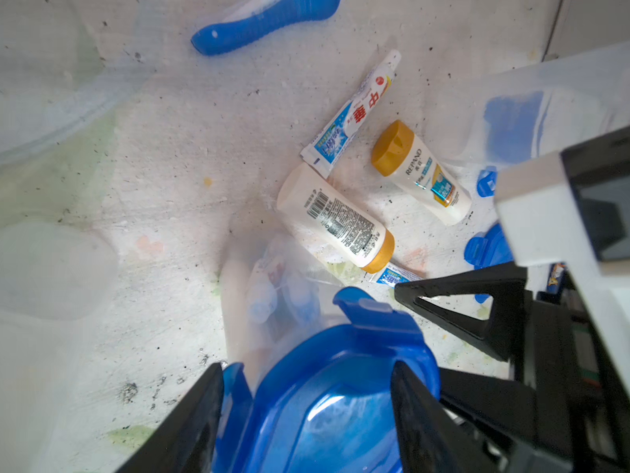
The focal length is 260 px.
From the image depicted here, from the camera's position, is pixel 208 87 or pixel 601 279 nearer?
pixel 601 279

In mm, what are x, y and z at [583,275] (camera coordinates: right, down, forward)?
(86, 12, 87)

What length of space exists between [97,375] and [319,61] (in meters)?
0.28

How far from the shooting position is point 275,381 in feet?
0.27

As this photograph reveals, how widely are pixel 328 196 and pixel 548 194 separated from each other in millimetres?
137

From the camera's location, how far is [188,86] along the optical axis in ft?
0.56

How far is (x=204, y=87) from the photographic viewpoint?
0.17 meters

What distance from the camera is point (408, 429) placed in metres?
0.08

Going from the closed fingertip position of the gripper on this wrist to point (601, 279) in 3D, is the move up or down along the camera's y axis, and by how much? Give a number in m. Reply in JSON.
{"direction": "up", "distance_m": 0.035}

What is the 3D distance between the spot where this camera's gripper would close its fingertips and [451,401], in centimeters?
6.6

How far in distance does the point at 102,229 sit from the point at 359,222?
0.18 meters

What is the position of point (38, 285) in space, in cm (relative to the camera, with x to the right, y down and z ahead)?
(-17.7, 2.9, 16.7)

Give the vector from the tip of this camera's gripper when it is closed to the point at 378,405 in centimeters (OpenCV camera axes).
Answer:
(2.5, 1.1, 0.4)

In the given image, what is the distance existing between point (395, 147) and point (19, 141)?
24.7 cm

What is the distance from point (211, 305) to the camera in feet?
0.71

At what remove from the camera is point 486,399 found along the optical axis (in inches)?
4.34

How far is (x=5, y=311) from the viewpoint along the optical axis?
6.47 inches

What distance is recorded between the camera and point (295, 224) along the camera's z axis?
22.9 centimetres

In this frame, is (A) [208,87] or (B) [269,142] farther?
(B) [269,142]

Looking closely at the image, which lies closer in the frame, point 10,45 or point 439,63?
point 10,45

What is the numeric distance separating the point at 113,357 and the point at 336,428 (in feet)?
0.62

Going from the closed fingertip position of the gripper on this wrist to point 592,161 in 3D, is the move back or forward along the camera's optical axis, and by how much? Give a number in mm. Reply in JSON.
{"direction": "back", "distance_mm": 19}

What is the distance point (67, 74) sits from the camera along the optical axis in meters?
0.14

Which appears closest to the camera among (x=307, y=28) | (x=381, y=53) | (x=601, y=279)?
(x=601, y=279)

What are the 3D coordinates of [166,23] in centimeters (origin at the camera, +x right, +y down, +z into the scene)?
(-9.0, -12.2, 15.6)

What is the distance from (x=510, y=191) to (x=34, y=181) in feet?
0.79

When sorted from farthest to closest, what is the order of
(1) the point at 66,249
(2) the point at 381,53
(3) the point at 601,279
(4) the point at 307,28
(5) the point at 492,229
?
(5) the point at 492,229
(2) the point at 381,53
(4) the point at 307,28
(1) the point at 66,249
(3) the point at 601,279
